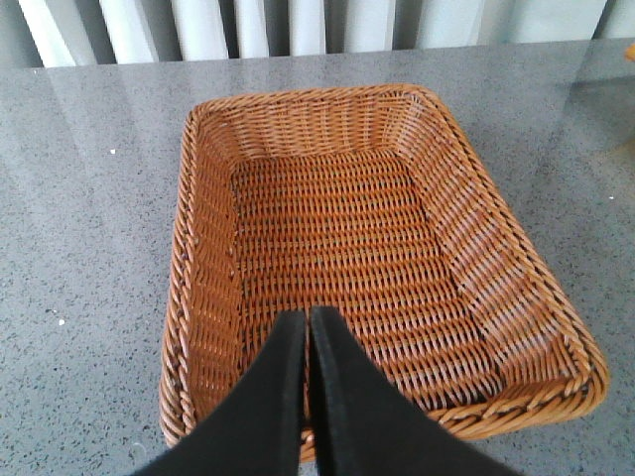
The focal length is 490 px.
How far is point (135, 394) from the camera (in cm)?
32.2
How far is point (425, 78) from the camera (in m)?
0.621
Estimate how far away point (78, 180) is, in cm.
47.5
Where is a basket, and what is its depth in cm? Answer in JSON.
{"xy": [349, 198], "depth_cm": 43.8}
